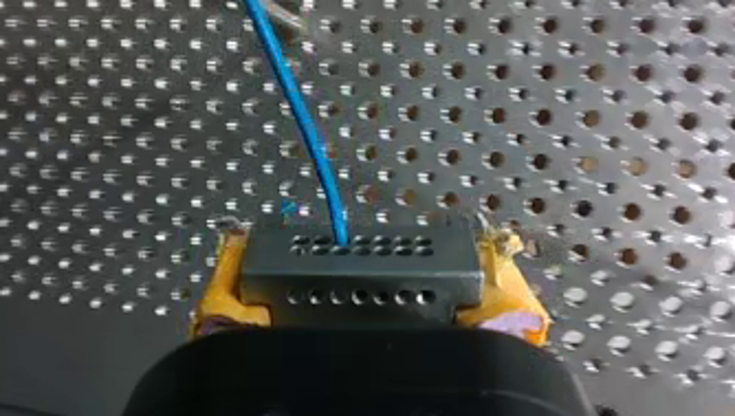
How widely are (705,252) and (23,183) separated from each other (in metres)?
0.370

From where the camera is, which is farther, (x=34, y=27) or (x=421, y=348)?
(x=34, y=27)

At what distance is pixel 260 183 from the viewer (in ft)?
1.161

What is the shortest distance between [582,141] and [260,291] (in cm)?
22.9

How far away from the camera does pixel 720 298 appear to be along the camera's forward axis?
30.1cm

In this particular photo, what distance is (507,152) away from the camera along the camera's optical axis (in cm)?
31.9

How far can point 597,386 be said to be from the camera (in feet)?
1.039

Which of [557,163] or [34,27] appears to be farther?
[34,27]

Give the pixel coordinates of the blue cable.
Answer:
[293,102]

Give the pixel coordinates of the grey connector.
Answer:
(357,263)

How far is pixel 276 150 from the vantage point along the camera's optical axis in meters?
0.350

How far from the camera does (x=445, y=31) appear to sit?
323mm

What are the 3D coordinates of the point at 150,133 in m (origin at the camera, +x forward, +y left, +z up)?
(0.370, 0.120, 0.041)

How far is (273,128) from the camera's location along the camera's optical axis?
1.161ft

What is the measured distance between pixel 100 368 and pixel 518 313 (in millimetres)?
331

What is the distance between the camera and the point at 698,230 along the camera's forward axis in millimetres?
302

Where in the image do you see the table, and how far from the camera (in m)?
(608,113), 0.306 m

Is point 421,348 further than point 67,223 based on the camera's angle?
No

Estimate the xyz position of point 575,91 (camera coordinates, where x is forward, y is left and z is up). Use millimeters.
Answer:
(311, -96, 54)

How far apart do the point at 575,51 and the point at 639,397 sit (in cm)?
16.5
